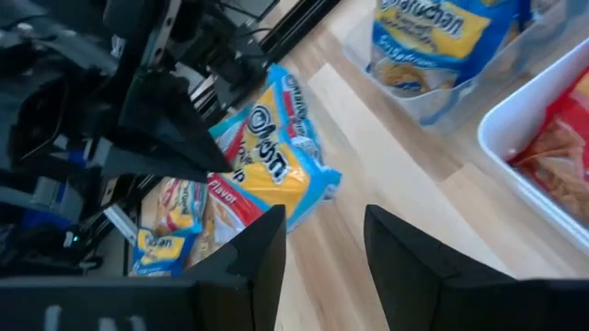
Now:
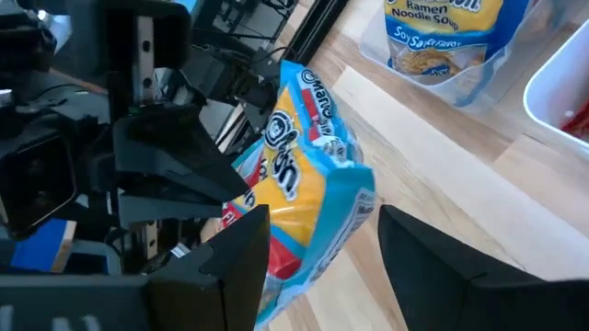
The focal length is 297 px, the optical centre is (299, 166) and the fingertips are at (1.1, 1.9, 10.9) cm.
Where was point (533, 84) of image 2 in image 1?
[488, 118]
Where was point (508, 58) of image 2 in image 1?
[473, 89]
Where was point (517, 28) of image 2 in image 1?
[487, 64]
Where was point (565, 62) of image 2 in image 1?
[517, 104]
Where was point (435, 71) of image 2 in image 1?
[408, 86]
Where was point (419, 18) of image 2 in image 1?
[404, 32]
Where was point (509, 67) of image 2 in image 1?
[472, 98]
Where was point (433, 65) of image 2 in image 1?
[407, 80]
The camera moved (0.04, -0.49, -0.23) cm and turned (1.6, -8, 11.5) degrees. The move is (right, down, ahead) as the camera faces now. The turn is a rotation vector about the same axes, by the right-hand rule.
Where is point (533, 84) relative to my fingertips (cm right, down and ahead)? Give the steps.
In image 1: (488, 118)
Lens distortion: small
Corrected for the turn = (488, 118) rotated by (-1.6, 8, -11.5) degrees = (536, 77)
Shift in y = 77 - 84 = -7 px, too small to triangulate
Depth by eye ~ 19.3 cm
Right of the camera ~ 15.4 cm
Down from the camera ~ -5.5 cm
Offset = (right, down, depth) - fingertips = (15.4, -5.5, 19.3) - (1.1, 1.9, 10.9) = (14.3, -7.4, 8.4) cm
Between the fingers? no
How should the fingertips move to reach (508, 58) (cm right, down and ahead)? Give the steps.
In image 1: (473, 89)
Lens distortion: small
Corrected for the turn = (473, 89) rotated by (-1.6, 8, -11.5) degrees = (511, 51)
Shift in y = 51 - 58 = -7 px, too small to triangulate
Depth by eye ~ 24.3 cm
Right of the camera ~ 17.3 cm
Down from the camera ~ -9.0 cm
Offset = (right, down, depth) - fingertips = (17.3, -9.0, 24.3) - (1.1, 1.9, 10.9) = (16.2, -10.9, 13.4) cm
Between the fingers? no
